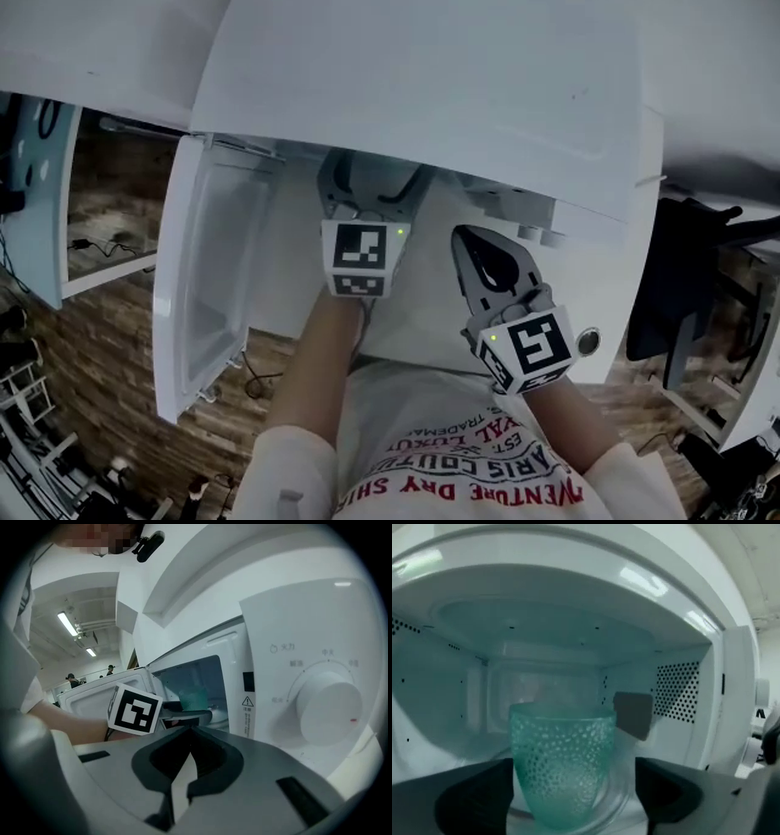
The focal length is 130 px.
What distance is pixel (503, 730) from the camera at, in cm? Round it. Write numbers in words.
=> Twenty-five centimetres
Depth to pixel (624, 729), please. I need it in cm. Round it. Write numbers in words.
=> Twenty-one centimetres
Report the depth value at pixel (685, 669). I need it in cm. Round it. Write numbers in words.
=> Twelve centimetres
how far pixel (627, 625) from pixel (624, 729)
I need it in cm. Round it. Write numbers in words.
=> Seventeen centimetres
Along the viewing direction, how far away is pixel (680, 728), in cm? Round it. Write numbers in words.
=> Eleven centimetres
